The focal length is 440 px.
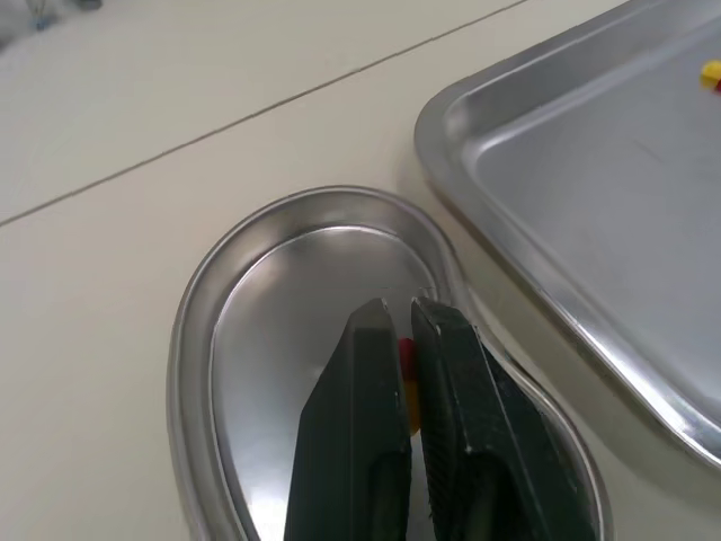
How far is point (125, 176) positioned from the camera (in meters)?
0.248

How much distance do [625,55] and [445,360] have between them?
25.2cm

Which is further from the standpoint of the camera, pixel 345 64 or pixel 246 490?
pixel 345 64

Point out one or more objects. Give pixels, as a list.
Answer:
- red-yellow capsule [406, 363]

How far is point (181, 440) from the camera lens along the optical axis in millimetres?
142

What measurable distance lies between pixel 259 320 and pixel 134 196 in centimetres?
11.6

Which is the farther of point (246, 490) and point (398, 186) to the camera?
point (398, 186)

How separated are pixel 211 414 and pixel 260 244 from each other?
0.072m

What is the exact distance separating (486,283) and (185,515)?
0.136m

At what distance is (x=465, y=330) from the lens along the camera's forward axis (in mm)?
77

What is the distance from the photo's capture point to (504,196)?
20.3 centimetres

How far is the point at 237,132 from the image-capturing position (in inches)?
10.04

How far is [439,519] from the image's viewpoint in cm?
6.8

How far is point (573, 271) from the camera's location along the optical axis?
0.176 meters

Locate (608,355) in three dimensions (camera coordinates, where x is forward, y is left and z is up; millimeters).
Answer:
(133, -75, -25)

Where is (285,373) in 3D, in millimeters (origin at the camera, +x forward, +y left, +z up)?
(169, 29, -39)

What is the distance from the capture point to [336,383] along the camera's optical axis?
2.66 inches
